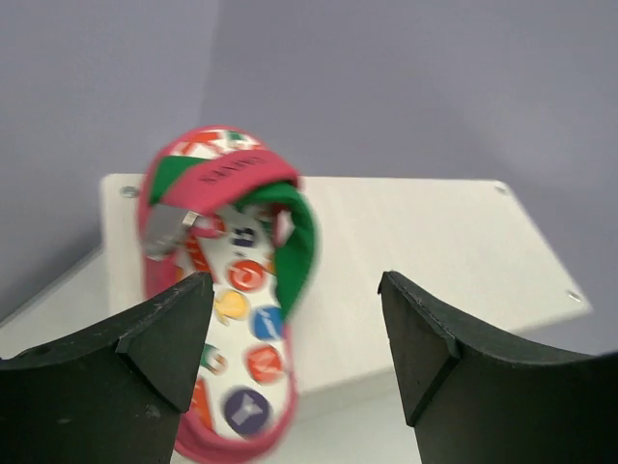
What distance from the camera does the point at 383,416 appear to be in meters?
0.640

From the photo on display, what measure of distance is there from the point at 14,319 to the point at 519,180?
736 mm

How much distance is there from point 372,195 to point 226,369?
0.830 ft

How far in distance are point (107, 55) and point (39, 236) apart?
261 millimetres

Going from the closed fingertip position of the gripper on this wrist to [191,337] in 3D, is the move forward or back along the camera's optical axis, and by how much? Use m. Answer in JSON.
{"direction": "back", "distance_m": 0.026}

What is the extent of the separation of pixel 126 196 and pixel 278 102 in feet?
1.324

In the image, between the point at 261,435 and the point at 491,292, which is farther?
the point at 491,292

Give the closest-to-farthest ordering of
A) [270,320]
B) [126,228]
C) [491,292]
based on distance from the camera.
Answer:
[270,320] < [126,228] < [491,292]

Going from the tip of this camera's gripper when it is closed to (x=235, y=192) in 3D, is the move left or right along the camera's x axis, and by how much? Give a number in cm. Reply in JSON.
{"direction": "left", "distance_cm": 3.9}

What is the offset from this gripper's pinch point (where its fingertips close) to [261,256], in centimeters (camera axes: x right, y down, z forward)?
(-2.9, -0.3, 11.3)

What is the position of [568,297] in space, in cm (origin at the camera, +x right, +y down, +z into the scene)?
(30.0, 7.0, 43.7)

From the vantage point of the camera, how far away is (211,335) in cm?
21.6

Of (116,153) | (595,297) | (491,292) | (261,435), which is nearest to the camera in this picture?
(261,435)

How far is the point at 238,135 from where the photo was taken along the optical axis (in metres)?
0.323

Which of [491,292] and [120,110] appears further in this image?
[120,110]

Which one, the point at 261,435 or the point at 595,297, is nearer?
the point at 261,435

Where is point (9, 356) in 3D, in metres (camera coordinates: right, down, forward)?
(-0.394, 0.155, 0.487)

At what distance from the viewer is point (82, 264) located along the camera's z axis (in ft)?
1.949

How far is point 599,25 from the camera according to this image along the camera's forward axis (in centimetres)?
40.2

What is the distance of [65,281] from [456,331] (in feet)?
2.083

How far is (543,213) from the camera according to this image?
0.551 m

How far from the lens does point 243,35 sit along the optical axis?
22.89 inches

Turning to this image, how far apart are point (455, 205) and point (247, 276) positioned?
30.5cm

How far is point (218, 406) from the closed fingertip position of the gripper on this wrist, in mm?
95

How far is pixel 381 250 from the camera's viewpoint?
0.362 m

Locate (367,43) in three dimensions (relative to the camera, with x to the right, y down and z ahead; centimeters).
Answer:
(7.6, -26.4, 51.1)

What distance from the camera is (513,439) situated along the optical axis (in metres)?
0.061
